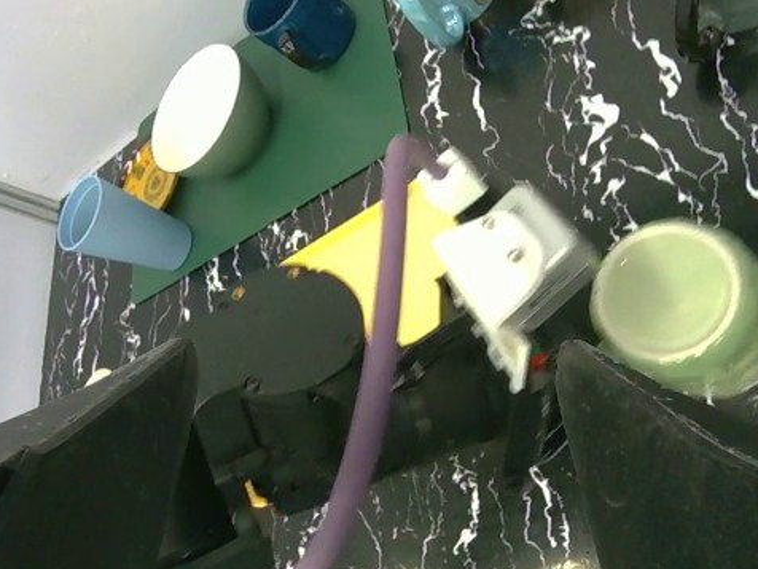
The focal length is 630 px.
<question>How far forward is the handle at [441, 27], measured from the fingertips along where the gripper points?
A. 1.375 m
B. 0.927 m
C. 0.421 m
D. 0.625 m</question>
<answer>C. 0.421 m</answer>
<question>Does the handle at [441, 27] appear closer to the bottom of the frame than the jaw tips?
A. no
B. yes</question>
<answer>A. no</answer>
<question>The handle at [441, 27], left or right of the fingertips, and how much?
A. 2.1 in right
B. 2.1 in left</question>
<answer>A. 2.1 in right</answer>
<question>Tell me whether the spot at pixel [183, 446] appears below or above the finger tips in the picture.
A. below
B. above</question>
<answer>A. below</answer>
